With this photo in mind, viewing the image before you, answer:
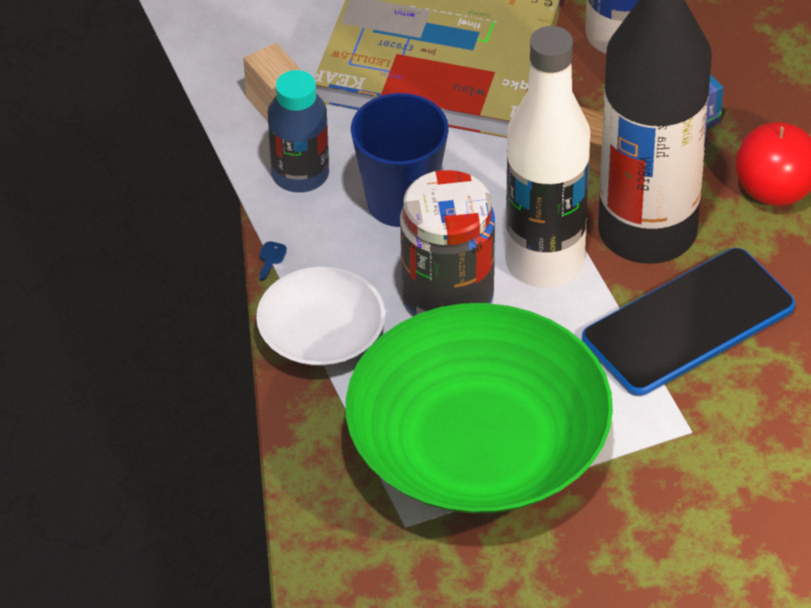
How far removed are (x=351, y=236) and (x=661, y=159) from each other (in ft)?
0.84

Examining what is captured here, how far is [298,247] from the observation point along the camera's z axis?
2.56 m

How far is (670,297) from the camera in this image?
8.243 feet

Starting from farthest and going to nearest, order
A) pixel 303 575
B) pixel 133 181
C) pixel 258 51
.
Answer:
pixel 133 181
pixel 258 51
pixel 303 575

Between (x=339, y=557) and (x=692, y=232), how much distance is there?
0.39 m

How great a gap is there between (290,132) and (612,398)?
13.21 inches

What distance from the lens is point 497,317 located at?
2469 mm

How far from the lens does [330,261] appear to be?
8.368 feet

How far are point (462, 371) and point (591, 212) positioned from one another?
193 millimetres

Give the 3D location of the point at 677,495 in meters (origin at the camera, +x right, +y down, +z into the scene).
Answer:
(0.194, 0.136, 2.404)

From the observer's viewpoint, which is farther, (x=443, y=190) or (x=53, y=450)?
(x=53, y=450)

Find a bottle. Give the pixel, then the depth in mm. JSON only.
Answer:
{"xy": [298, 133], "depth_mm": 2547}

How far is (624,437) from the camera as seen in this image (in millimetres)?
2437

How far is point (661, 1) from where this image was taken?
236.9cm

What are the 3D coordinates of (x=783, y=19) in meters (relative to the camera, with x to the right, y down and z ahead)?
(0.304, -0.229, 2.716)

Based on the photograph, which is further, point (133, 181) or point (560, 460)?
point (133, 181)

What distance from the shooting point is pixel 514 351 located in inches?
97.19

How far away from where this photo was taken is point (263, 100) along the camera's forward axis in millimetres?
2632
